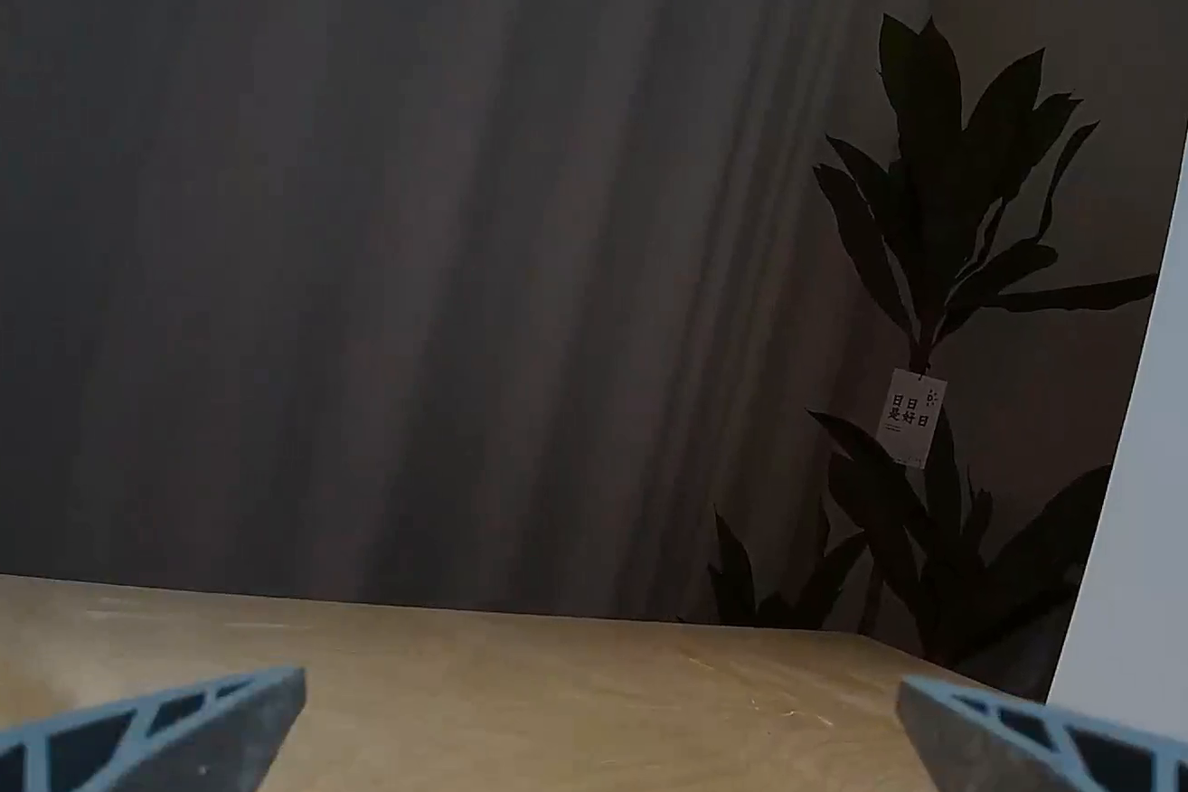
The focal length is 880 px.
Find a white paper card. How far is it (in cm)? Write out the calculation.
Pixel: (913, 409)
Endpoints: (897, 461), (922, 374)
Size in the image = √((922 - 897)² + (461 - 374)²) = 91 px
Real size ≈ 12.6 cm
Depth = focal length · real size / size in the image = 880 · 12.6 / 91 = 121.8 cm
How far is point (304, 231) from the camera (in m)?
0.95
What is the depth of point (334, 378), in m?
1.00
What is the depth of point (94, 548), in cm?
88.6
